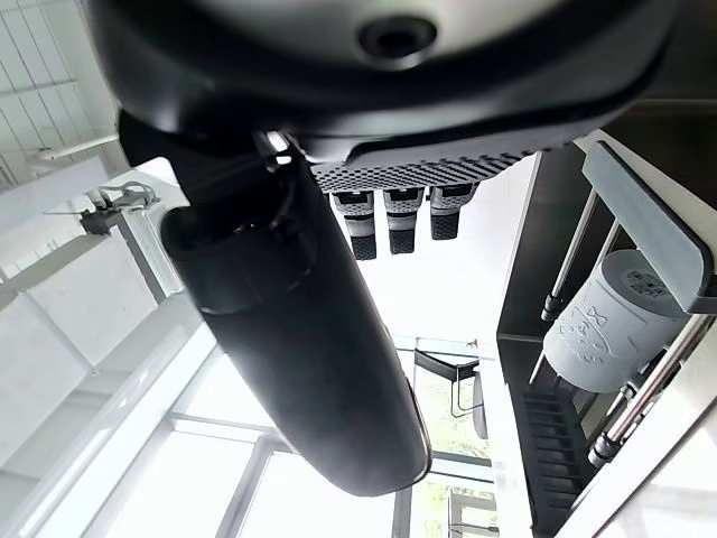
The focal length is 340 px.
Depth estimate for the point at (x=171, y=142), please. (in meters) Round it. 0.05 meters
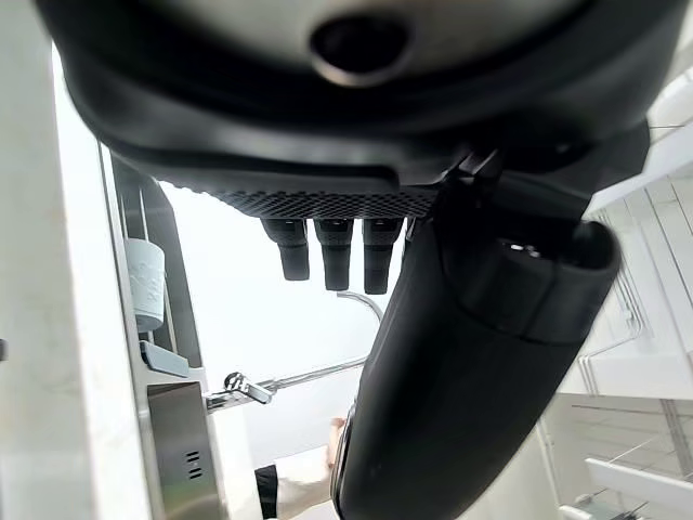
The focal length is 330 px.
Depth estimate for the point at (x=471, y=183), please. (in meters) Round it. 0.06 meters
